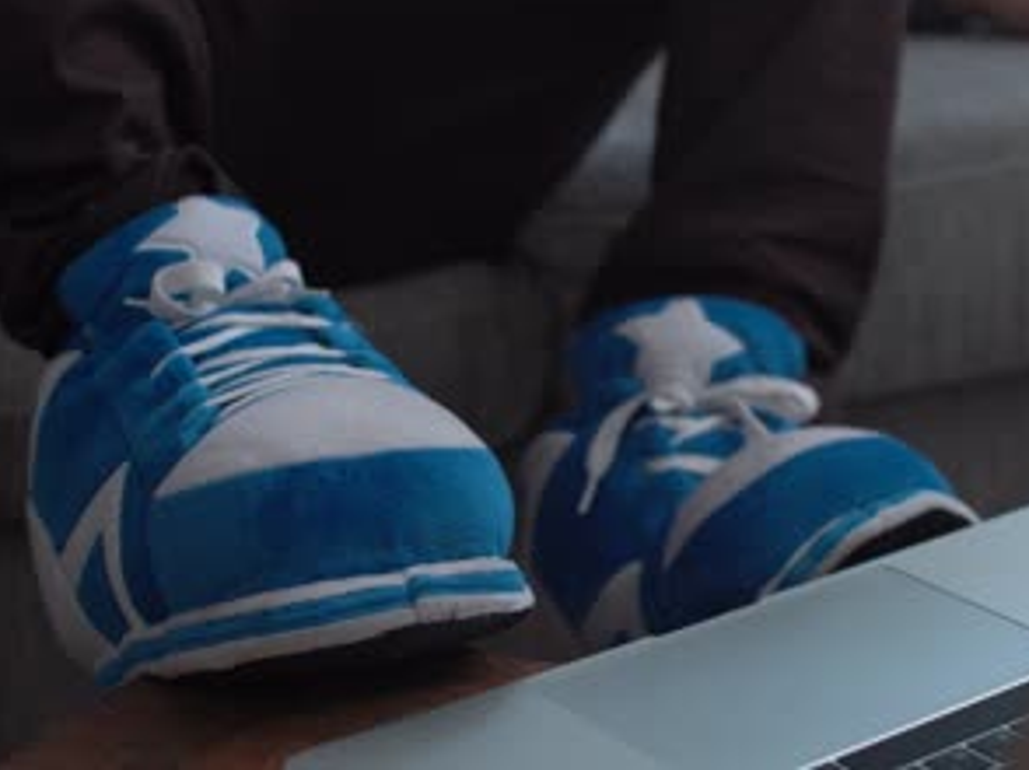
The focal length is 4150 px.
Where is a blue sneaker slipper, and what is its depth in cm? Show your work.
Location: (250, 470)
Edge pixels: (61, 299), (460, 638)
Size in pixels = √((460 - 61)² + (638 - 299)²) = 524 px
Physical size ≈ 19.0 cm
Depth = focal length · physical size / size in pixels = 4150 · 19.0 / 524 = 150.5 cm
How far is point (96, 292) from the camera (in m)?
1.587
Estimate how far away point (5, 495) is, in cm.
198.0
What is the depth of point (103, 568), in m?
1.521
